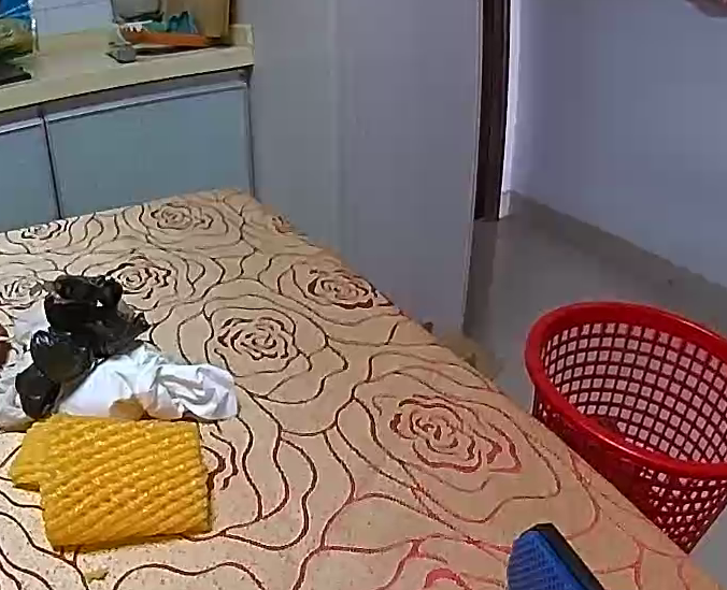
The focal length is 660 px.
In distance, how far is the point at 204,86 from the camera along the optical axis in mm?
1122

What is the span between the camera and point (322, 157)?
3.473 ft

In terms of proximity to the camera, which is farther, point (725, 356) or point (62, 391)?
point (725, 356)

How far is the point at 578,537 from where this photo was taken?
0.295m

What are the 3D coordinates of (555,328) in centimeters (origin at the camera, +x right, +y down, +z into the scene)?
(14.7, 2.3, 49.1)

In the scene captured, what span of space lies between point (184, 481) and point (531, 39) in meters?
2.354

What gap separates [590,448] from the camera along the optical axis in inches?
14.82

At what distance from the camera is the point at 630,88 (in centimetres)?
201.6

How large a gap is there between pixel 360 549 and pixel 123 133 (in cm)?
96.2

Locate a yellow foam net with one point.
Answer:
(120, 481)

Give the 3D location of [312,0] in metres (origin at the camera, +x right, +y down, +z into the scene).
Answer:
(-0.062, -0.453, 0.949)

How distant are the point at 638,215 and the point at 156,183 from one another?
1.671m

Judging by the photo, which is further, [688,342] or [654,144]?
[654,144]

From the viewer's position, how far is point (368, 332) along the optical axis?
1.496 feet

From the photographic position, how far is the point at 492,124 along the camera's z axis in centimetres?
241.3

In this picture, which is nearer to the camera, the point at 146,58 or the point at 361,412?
the point at 361,412

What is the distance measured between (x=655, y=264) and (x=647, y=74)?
0.628m

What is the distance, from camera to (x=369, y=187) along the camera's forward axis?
3.546ft
